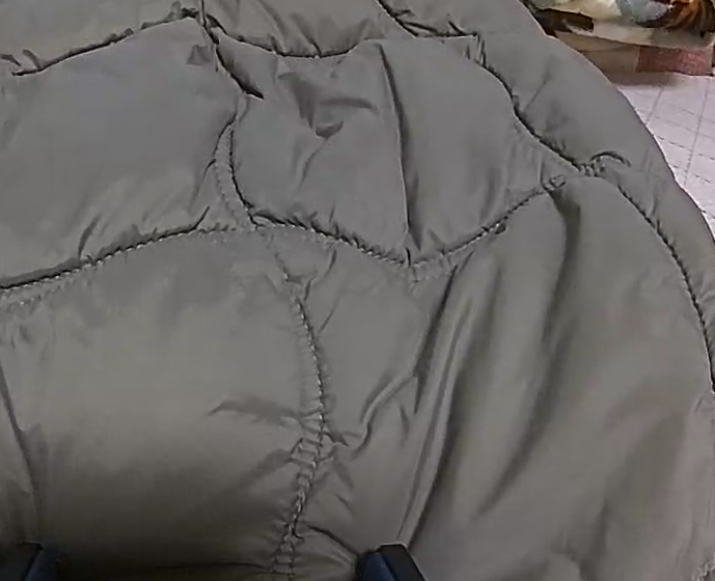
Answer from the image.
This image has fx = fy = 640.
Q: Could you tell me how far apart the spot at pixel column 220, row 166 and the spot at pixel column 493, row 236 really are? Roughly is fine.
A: Straight line: 0.07 m.
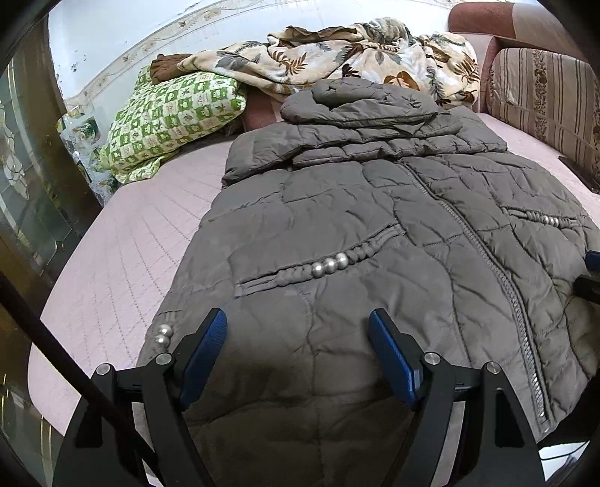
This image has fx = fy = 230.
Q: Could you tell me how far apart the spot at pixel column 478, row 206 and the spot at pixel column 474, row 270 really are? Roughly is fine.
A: Straight line: 0.09 m.
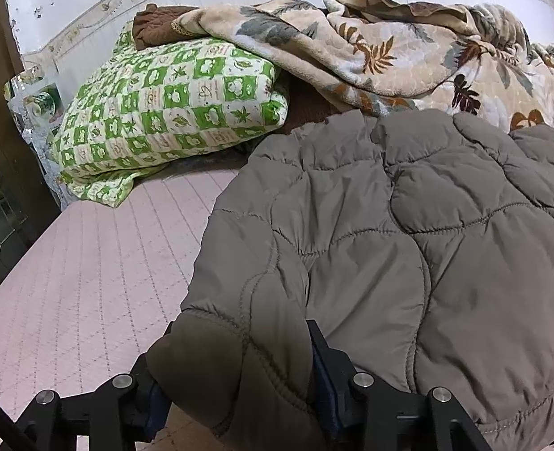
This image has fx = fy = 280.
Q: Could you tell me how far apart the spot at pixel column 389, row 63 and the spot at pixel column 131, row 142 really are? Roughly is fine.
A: Straight line: 0.45 m.
